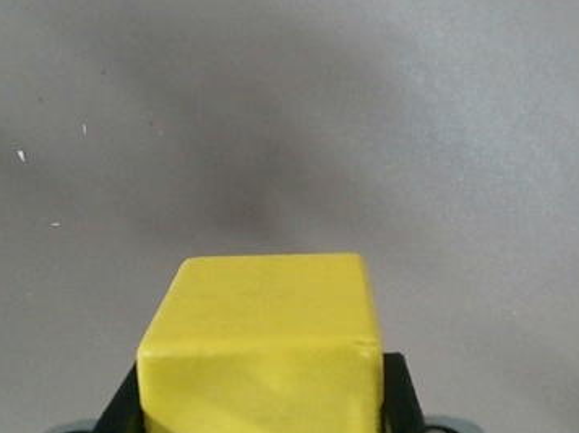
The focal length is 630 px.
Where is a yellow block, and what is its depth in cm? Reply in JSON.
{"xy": [260, 362], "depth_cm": 13.1}
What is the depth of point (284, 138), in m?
0.29
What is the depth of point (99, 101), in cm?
28.7
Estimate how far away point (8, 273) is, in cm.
30.2
